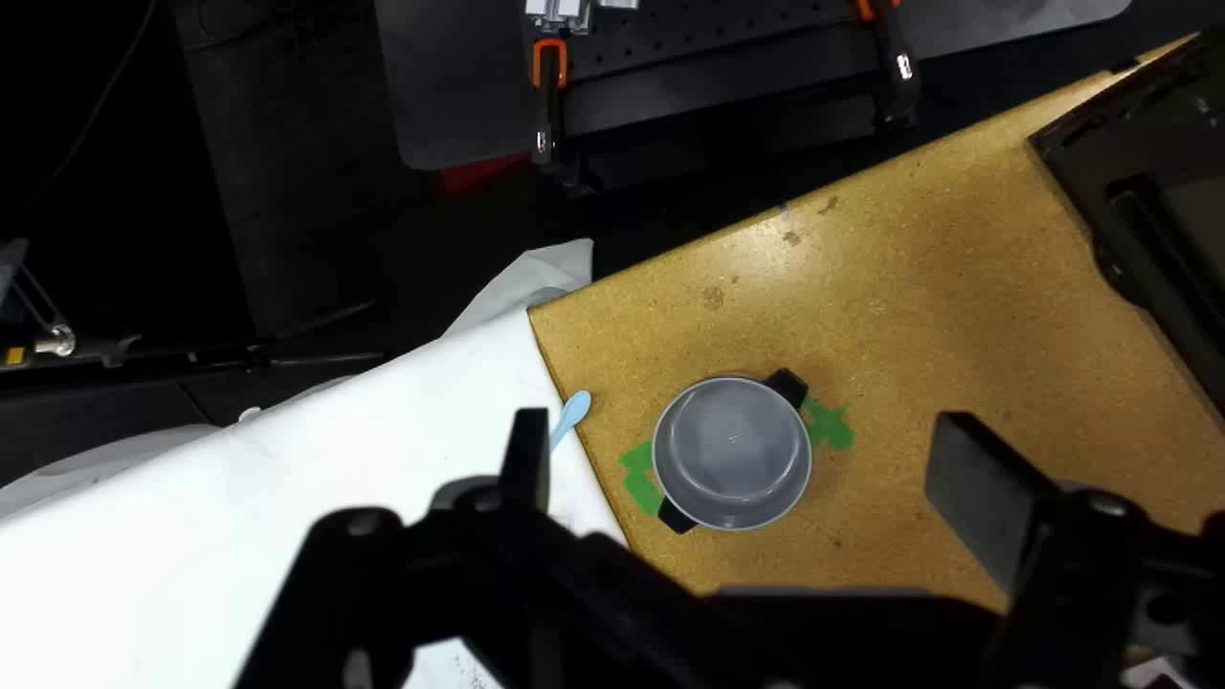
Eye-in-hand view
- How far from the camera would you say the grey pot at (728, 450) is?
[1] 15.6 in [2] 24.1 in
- [2] 24.1 in
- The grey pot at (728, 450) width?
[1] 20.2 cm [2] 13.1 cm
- [2] 13.1 cm
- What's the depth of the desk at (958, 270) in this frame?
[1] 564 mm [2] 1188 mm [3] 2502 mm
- [1] 564 mm
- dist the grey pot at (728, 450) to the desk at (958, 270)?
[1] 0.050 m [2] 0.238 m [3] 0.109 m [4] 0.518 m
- [2] 0.238 m
